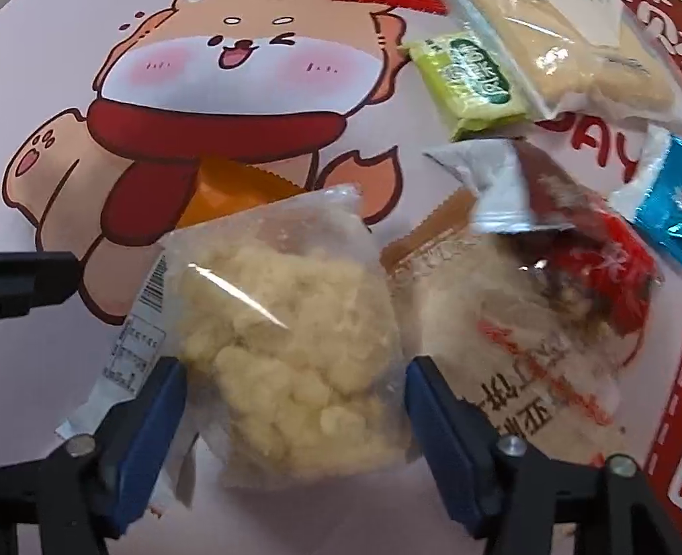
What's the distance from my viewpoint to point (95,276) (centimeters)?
15.0 centimeters
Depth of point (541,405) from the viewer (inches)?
4.6 inches
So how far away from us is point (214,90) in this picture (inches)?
7.0 inches
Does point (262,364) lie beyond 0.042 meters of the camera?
yes
